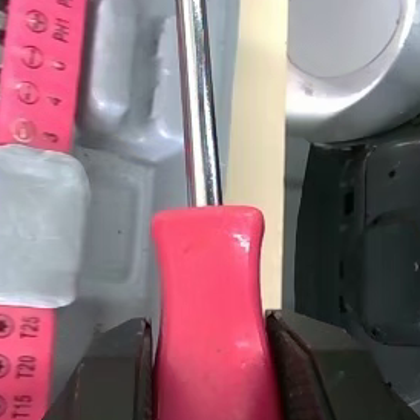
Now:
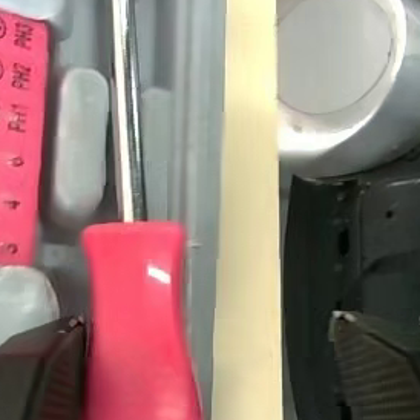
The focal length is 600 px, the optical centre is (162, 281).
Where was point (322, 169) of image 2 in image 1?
[331, 133]
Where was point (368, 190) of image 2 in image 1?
[374, 152]
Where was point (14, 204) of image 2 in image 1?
[56, 101]
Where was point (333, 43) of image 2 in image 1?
[346, 12]
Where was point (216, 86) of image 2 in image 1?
[231, 18]
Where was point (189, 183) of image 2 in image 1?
hidden
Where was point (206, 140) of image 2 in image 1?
[220, 63]
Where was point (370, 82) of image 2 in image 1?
[379, 47]
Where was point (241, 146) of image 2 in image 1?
[252, 79]
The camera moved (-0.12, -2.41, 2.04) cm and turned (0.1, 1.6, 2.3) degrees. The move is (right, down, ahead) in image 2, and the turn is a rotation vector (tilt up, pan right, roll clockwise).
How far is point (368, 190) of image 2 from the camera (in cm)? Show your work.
Same point in image 1: (374, 152)
Lens distortion: small
With the camera's turn undone = (374, 152) rotated by (-0.1, -1.6, -2.3) degrees = (350, 146)
Shift in y = 146 - 190 = -44 px
Pixels from centre = 146 - 281 = -135 px
Depth = (focal length * move down - pixels from centre * move ahead) / shift = (600 * (-2.41) - (-135) * 2.04) / (-44) = (-1446 - (-275.4)) / (-44) = -1170.6 / (-44) = 26.6 cm
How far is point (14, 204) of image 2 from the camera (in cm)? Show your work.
Same point in image 1: (56, 101)
Lens distortion: small
With the camera's turn undone = (56, 101) rotated by (-0.1, -1.6, -2.3) degrees = (32, 106)
Shift in y = 106 - 204 = -98 px
Pixels from centre = 106 - 281 = -175 px
Depth = (focal length * move down - pixels from centre * move ahead) / shift = (600 * (-2.41) - (-175) * 2.04) / (-98) = (-1446 - (-357)) / (-98) = -1089 / (-98) = 11.1 cm
